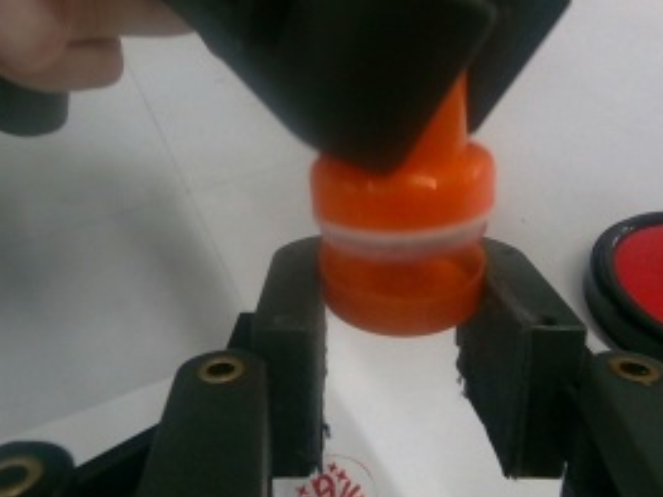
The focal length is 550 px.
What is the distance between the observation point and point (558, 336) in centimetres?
7.1

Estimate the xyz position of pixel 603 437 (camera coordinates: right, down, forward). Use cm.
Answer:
(3.2, 2.2, 6.2)

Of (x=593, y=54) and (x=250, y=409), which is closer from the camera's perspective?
(x=250, y=409)

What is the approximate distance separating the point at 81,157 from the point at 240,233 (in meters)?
0.100

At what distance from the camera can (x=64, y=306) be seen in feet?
0.633

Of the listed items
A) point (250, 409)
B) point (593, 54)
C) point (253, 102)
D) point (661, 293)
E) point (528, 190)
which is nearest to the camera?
point (250, 409)

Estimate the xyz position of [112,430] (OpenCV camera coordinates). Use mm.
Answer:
(-62, 52, 157)

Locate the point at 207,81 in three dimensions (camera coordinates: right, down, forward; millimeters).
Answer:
(-69, -94, 310)

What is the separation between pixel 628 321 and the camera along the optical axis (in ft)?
0.533

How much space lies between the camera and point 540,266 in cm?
19.5

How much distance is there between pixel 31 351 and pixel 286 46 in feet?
0.522

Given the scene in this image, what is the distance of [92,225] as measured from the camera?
224 mm

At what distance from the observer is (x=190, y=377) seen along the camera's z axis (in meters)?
0.068

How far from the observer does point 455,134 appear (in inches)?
2.90

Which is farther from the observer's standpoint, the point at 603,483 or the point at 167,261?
the point at 167,261

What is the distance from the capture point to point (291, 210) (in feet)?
0.739

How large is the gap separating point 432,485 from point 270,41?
119mm

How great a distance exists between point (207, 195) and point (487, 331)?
17.4 centimetres

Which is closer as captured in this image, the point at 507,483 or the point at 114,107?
the point at 507,483

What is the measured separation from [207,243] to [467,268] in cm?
15.1

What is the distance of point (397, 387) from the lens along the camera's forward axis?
0.531 feet

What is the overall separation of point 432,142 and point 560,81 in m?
0.258

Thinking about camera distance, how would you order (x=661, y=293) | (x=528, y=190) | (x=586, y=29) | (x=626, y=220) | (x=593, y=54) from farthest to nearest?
(x=586, y=29) → (x=593, y=54) → (x=528, y=190) → (x=626, y=220) → (x=661, y=293)
